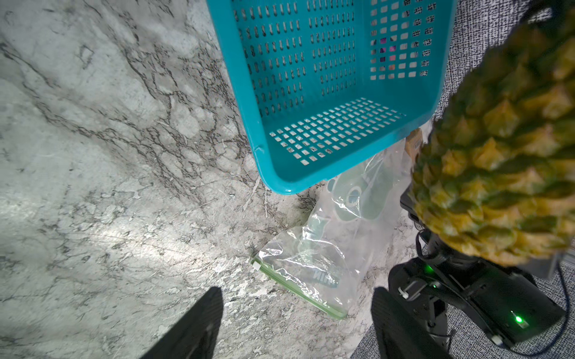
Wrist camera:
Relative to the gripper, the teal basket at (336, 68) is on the right.
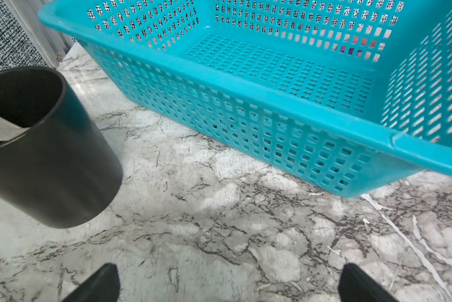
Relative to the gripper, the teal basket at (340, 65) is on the right.
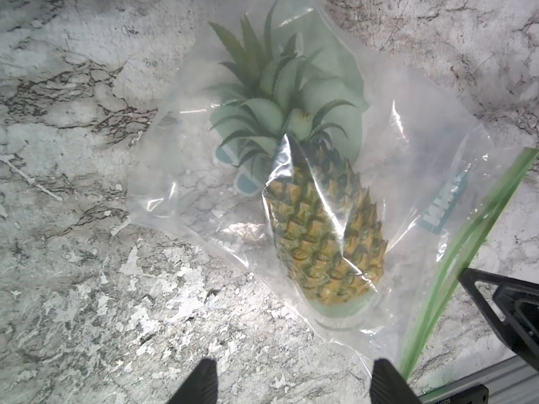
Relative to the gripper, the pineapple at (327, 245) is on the right.
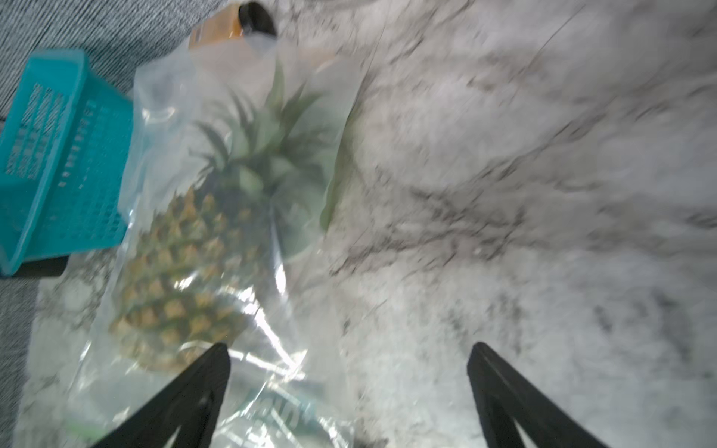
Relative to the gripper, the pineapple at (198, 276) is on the left.
